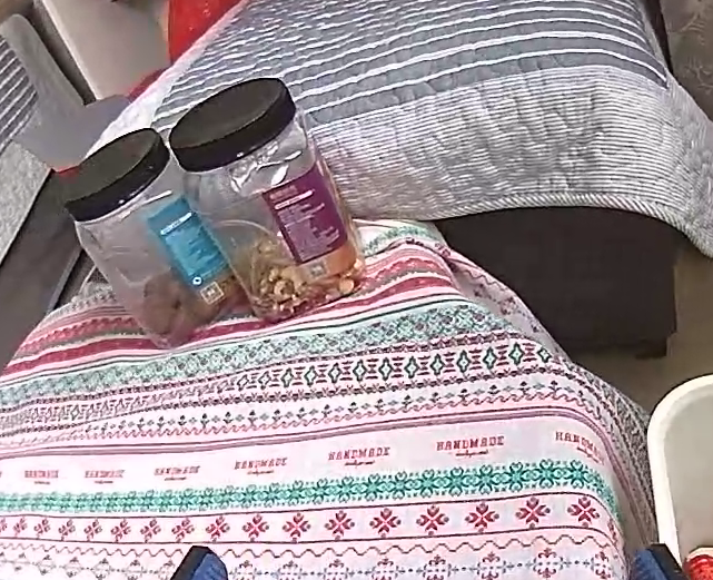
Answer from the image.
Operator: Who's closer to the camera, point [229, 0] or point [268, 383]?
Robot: Point [268, 383]
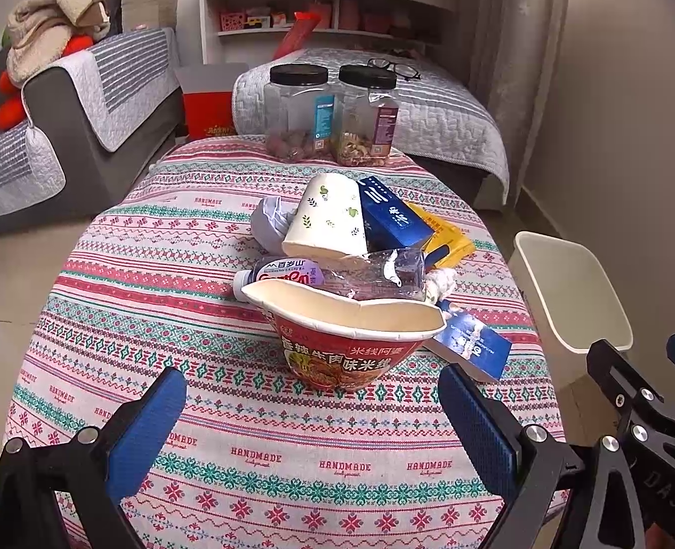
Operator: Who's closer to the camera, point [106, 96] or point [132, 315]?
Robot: Point [132, 315]
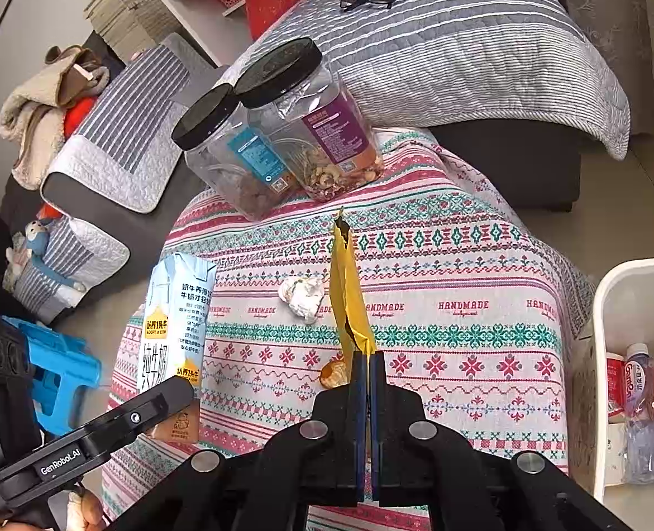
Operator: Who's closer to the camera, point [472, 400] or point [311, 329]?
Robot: Point [472, 400]
